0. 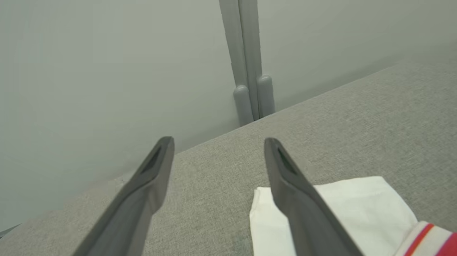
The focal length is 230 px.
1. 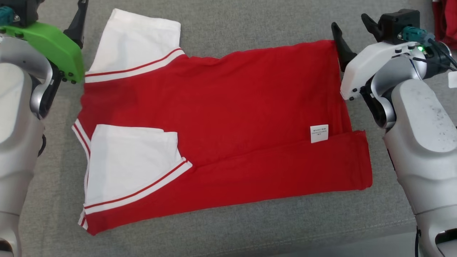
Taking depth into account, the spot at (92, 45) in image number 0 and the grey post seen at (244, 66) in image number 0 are 0.330 metres apart.
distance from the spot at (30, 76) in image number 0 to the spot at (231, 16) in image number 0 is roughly 0.413 metres
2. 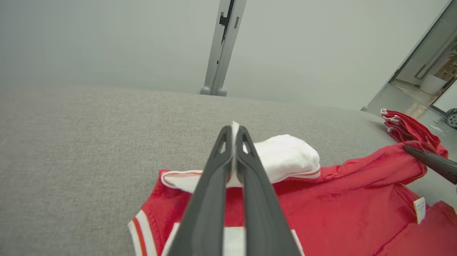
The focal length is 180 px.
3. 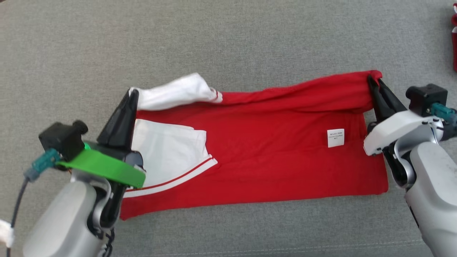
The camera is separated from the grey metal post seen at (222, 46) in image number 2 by 0.610 metres.
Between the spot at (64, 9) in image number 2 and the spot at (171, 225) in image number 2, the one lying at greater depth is the spot at (64, 9) in image number 2.
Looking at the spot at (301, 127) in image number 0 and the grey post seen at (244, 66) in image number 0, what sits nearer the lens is the spot at (301, 127) in image number 0.
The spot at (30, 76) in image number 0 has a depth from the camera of 0.395 metres.
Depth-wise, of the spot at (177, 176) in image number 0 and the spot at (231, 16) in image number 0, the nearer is the spot at (177, 176) in image number 0.
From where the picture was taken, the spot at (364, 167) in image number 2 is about 0.262 metres away.
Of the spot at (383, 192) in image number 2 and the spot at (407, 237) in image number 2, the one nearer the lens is the spot at (407, 237) in image number 2.
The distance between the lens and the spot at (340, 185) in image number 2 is 0.235 metres.
